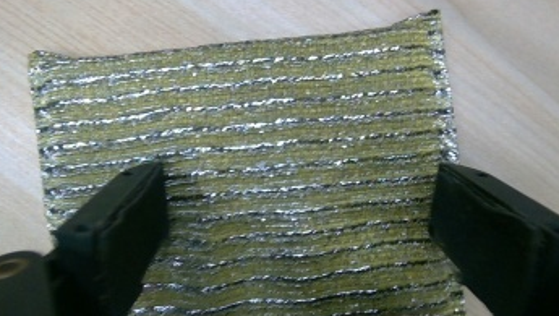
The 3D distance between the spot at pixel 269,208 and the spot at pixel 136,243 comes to 4.9 cm.
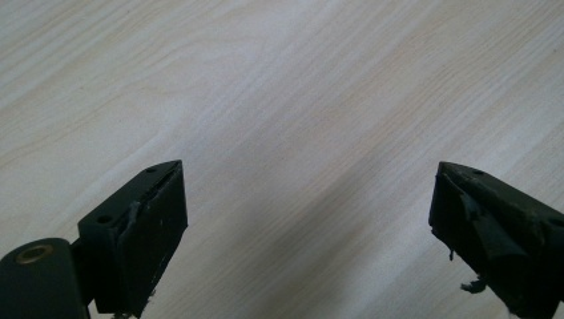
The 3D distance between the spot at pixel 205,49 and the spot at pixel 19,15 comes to 10.2 cm.
